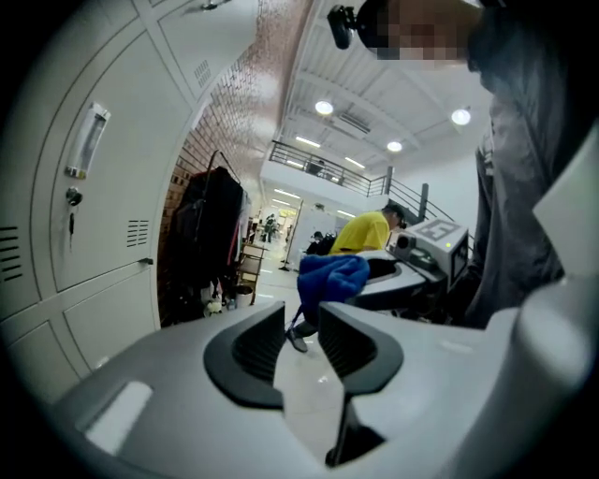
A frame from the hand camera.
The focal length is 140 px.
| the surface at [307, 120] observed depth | 3.4 m |
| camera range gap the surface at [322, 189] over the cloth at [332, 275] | 4.1 m |
